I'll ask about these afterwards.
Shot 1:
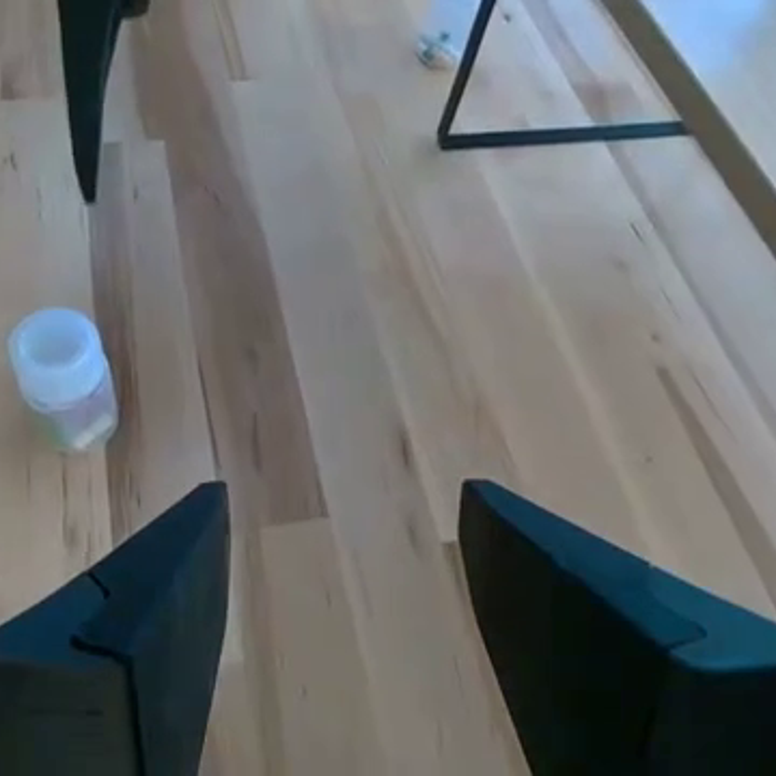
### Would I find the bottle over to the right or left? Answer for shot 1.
left

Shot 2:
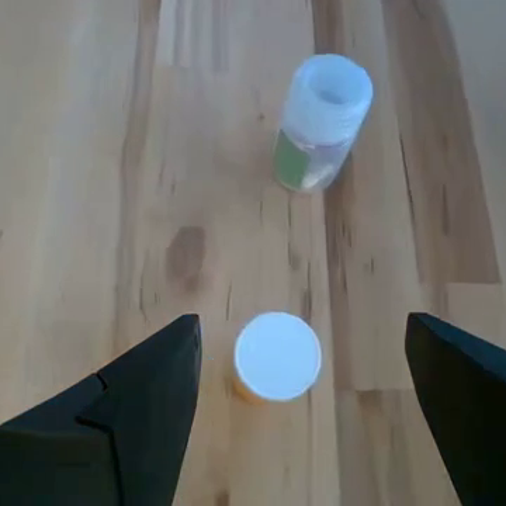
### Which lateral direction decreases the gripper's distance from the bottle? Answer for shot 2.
right

